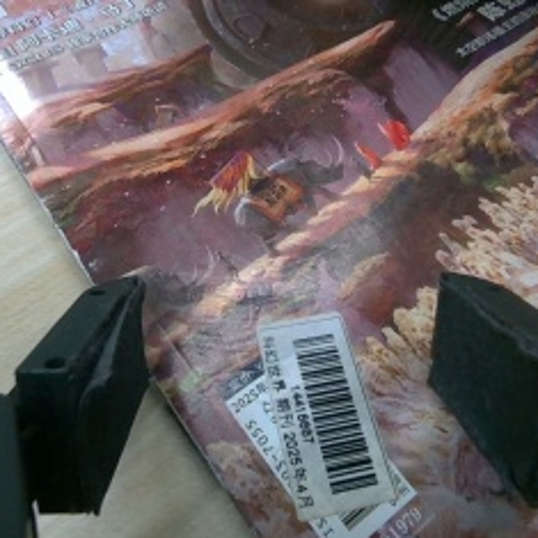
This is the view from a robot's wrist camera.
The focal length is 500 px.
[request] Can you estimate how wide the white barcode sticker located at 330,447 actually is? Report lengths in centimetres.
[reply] My estimate is 1.7 centimetres.
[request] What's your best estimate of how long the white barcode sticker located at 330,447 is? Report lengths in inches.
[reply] Around 1.5 inches, longest side.
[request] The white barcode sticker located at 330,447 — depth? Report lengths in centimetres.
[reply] 8.8 centimetres, roughly.
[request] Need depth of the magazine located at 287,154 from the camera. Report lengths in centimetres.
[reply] 12.9 centimetres or so.
